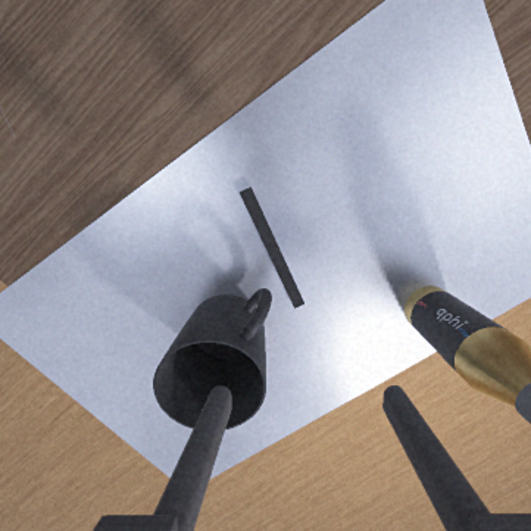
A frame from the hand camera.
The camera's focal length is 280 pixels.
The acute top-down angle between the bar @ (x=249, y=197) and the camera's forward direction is 28°.
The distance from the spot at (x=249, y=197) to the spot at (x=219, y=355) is 16.7 cm.
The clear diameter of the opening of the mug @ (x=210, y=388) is 7.9 cm.
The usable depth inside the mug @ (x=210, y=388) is 8.5 cm.
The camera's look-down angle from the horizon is 73°.
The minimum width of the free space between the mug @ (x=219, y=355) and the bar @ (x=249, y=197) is 2.2 cm.
